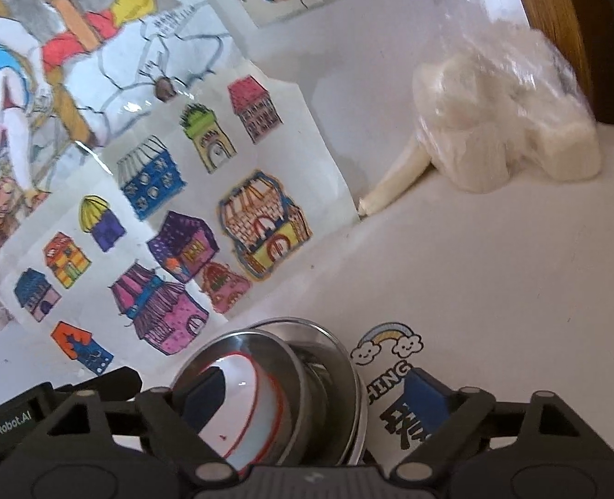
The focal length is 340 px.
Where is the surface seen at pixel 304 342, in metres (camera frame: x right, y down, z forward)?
(-0.002, 0.071, 0.253)

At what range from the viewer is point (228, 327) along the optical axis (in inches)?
14.17

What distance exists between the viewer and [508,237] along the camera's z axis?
0.885ft

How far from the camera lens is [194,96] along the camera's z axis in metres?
0.28

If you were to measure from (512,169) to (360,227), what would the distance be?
0.18 metres

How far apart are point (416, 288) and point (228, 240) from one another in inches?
7.43

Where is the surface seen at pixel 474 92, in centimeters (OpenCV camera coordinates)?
(15.3, -15.1, 26.7)

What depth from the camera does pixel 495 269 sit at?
0.829 ft

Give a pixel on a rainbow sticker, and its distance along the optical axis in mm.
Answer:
(386,343), 255 mm

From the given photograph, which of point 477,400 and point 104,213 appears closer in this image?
point 477,400

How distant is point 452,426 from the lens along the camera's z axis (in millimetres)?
66

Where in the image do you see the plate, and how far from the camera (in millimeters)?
(255, 408), 171 millimeters

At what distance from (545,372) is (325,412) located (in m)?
0.15

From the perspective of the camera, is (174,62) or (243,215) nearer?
(174,62)

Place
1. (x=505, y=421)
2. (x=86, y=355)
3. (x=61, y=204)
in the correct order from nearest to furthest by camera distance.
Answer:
(x=505, y=421), (x=61, y=204), (x=86, y=355)

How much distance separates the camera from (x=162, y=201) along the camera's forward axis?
300mm

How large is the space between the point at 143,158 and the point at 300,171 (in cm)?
15.8

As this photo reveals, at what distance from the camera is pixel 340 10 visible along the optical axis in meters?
0.30

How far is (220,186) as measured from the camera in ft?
1.05
